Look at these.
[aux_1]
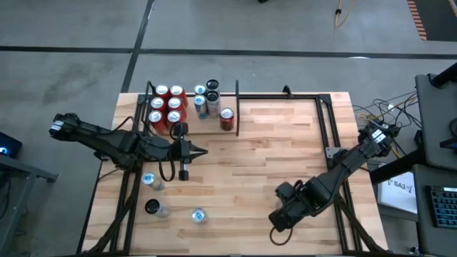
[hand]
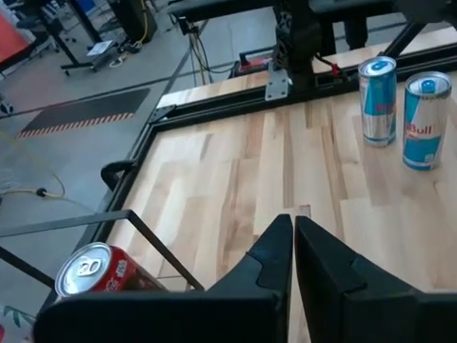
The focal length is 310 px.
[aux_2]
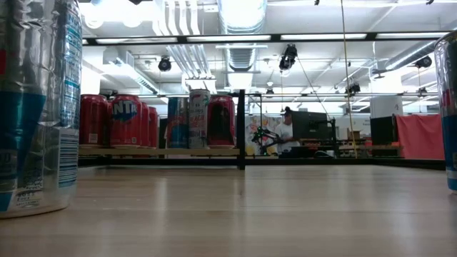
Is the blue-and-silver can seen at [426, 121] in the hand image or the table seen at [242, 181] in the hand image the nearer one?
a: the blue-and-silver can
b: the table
a
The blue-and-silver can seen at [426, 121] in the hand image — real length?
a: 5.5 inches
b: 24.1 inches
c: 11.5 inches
a
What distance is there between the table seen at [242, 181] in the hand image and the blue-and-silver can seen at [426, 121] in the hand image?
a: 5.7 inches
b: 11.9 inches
b
